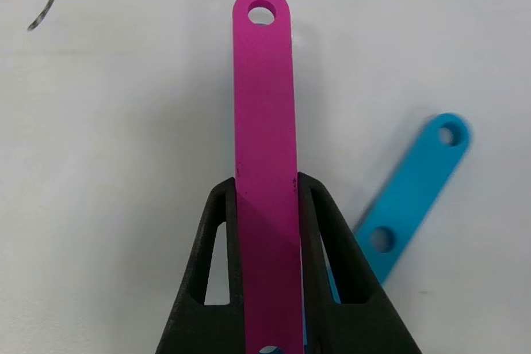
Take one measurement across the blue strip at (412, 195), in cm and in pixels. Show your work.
True size ≈ 1.9 cm
Edge pixels: (387, 179), (431, 207)
Apparent size = √((431 − 387)² + (207 − 179)²) = 52 px
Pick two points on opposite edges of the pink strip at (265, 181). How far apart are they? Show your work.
True size ≈ 2.1 cm
Edge pixels: (234, 183), (297, 180)
Apparent size = √((297 − 234)² + (183 − 180)²) = 63 px
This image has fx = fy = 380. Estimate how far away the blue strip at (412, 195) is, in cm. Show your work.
Depth = focal length × true size ÷ apparent size = 380 × 1.9 ÷ 52 = 13.9 cm
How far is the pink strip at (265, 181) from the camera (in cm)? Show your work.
Depth = focal length × true size ÷ apparent size = 380 × 2.1 ÷ 63 = 12.7 cm
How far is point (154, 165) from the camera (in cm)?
14.0
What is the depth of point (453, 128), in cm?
14.7
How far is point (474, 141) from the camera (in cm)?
15.5
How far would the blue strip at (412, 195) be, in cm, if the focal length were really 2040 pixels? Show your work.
Depth = focal length × true size ÷ apparent size = 2040 × 1.9 ÷ 52 = 74.5 cm
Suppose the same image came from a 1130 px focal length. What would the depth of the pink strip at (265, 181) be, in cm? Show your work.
Depth = focal length × true size ÷ apparent size = 1130 × 2.1 ÷ 63 = 37.7 cm
